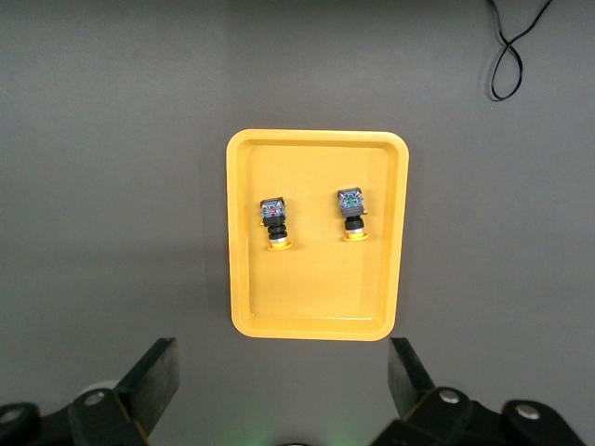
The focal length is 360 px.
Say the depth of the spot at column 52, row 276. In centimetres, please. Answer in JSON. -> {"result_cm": 61.3}
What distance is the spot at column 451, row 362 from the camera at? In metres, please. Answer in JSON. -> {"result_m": 0.623}
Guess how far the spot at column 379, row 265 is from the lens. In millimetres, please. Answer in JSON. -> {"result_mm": 586}
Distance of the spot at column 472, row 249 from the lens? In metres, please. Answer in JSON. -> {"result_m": 0.575}
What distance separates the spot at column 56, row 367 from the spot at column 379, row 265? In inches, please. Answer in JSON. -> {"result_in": 24.2}
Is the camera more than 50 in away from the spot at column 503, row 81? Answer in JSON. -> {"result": false}
